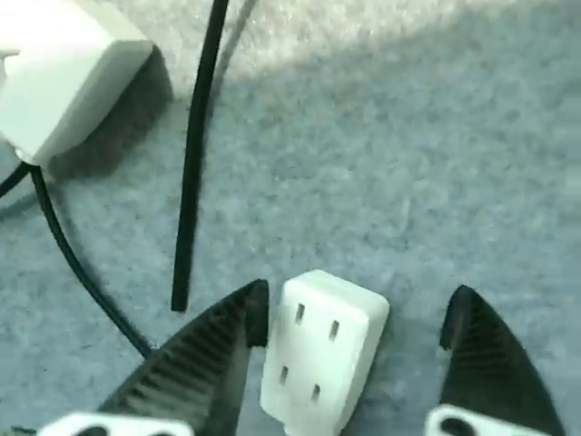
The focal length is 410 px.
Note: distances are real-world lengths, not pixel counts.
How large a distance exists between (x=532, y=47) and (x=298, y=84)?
71 millimetres

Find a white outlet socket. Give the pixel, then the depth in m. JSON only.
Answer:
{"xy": [322, 350], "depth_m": 0.129}

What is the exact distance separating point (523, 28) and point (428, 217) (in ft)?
0.205

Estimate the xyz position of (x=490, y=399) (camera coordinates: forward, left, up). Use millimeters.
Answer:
(83, -38, -36)

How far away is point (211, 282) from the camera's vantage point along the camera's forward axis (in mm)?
154

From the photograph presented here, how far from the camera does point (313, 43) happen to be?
5.24 inches

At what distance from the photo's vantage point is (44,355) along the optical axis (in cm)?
17.7

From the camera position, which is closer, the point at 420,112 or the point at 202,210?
the point at 420,112

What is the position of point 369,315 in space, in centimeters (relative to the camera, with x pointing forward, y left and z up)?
(12.4, -2.1, -2.9)

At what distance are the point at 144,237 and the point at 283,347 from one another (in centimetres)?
6.9

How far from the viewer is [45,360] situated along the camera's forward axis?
6.96 inches

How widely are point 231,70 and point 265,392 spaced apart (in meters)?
0.110

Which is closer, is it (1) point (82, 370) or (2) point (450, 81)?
(2) point (450, 81)

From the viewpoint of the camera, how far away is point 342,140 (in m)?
0.136

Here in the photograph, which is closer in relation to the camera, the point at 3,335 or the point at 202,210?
the point at 202,210

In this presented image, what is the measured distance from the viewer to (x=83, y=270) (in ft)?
0.537

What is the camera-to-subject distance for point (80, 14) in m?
0.136

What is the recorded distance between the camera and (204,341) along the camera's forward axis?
100 millimetres
